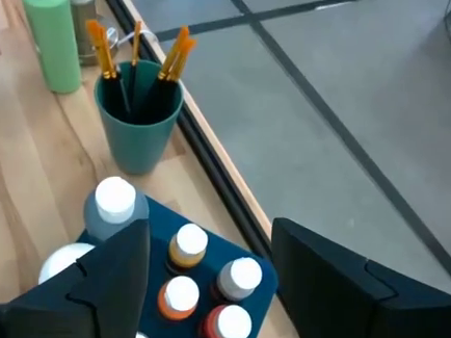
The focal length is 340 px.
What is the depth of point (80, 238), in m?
0.316
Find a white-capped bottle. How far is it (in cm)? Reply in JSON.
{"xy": [240, 276], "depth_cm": 28.4}
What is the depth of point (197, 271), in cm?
34.2
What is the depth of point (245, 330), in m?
0.265
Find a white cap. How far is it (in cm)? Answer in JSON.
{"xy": [115, 191], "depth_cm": 23.4}
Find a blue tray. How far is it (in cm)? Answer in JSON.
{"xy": [173, 335], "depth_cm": 34.7}
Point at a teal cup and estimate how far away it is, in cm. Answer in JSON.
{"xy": [136, 140], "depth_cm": 33.6}
